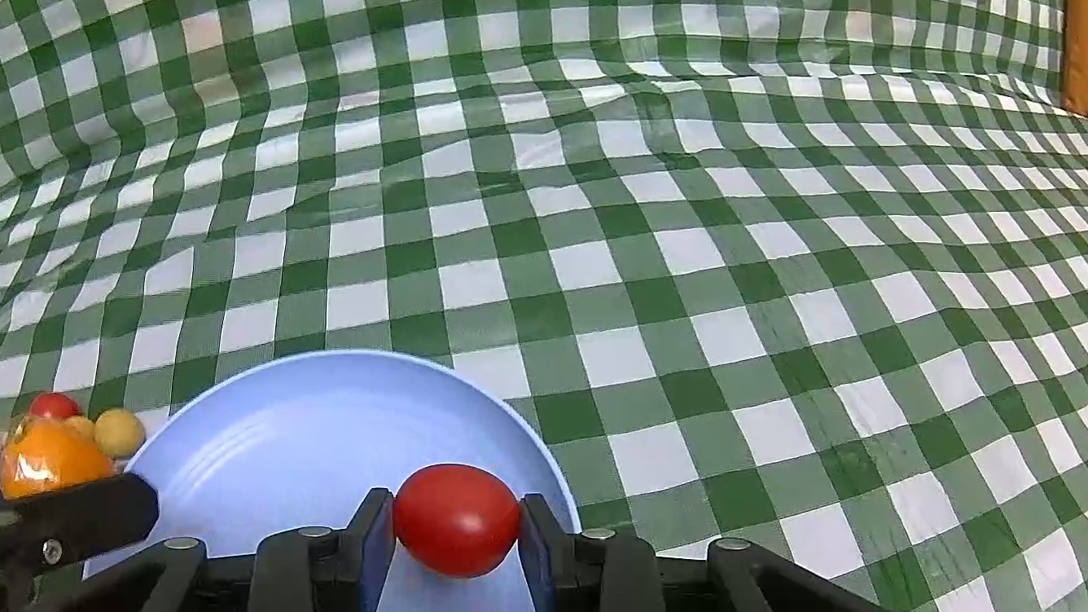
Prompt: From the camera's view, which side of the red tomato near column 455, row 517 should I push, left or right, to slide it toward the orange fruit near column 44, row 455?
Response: right

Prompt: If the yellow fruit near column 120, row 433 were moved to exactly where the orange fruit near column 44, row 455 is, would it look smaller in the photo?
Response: no

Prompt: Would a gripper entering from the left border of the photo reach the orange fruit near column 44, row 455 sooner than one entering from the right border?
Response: yes

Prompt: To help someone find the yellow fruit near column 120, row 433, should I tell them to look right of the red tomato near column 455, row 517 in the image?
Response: no

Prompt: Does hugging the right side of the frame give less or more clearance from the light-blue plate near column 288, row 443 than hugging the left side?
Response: more

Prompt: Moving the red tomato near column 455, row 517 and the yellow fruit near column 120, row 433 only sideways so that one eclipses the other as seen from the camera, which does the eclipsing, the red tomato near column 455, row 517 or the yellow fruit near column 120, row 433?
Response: the red tomato

